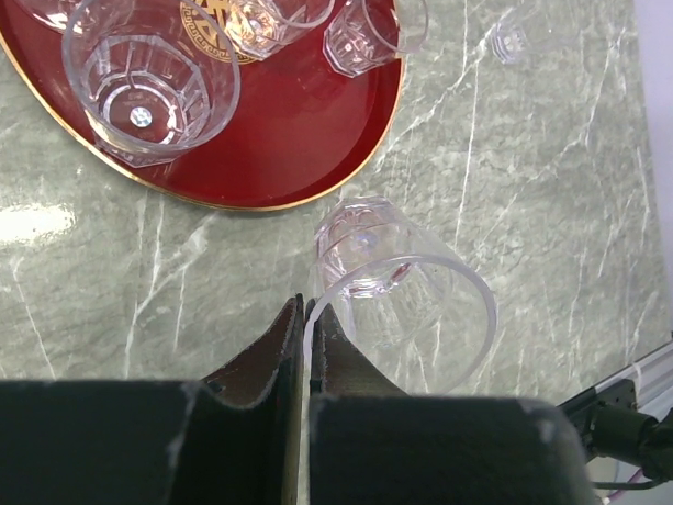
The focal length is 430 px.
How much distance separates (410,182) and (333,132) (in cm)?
9.5

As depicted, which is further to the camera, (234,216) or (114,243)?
(234,216)

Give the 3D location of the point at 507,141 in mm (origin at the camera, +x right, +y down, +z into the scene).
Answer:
(196, -128, 495)

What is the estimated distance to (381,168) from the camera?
15.75 inches

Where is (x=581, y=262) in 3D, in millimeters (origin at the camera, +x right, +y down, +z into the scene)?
(320, 14, 562)

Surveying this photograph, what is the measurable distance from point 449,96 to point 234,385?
44.0 cm

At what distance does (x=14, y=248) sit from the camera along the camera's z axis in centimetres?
25.5

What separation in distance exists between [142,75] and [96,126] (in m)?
0.066

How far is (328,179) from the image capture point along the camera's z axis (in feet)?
1.154

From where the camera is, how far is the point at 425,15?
437 mm

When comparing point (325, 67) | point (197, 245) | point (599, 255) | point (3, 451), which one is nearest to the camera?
point (3, 451)

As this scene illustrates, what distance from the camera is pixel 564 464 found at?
30mm

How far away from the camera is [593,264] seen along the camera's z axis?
577 mm

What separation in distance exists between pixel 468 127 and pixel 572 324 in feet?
0.946

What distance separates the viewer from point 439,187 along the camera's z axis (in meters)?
0.437

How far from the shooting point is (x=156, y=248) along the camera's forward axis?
29.6 centimetres

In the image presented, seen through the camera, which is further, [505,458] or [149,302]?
[149,302]

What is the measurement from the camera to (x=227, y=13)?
32.4 centimetres

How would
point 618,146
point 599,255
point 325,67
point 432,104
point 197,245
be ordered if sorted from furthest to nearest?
point 618,146 → point 599,255 → point 432,104 → point 325,67 → point 197,245

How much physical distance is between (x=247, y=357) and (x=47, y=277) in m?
0.235

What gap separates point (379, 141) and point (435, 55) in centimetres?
14.8

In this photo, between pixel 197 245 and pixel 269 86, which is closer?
pixel 197 245

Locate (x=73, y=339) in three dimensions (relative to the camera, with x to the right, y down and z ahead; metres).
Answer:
(-0.168, 0.056, 0.268)
